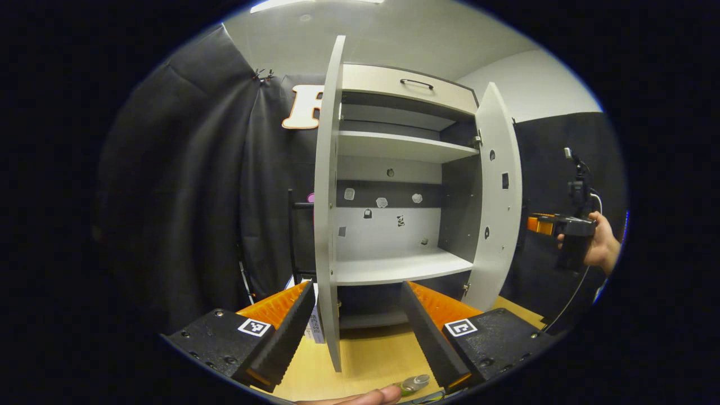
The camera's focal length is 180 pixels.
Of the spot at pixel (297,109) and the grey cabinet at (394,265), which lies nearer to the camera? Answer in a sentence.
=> The grey cabinet at (394,265) is nearer.
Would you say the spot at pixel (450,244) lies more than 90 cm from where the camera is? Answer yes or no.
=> no
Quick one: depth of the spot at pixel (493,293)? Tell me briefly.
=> Looks like 35.3 cm.
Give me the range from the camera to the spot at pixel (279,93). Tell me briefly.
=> Somewhere near 66.8 cm.
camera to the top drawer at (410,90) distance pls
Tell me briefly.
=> 43.0 cm.
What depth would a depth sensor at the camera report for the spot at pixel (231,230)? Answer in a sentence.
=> I'd say 59.5 cm.
